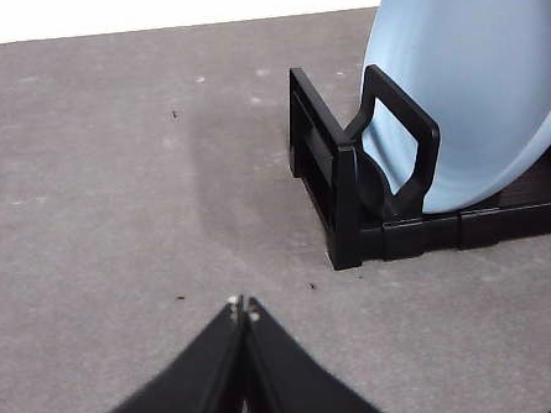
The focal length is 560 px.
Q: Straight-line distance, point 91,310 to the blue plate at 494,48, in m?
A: 0.265 m
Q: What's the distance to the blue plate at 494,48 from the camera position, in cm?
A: 32.3 cm
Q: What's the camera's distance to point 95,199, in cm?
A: 38.5 cm
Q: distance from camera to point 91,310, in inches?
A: 11.6 in
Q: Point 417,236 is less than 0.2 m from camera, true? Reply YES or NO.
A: NO
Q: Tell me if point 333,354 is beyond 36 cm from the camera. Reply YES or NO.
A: NO
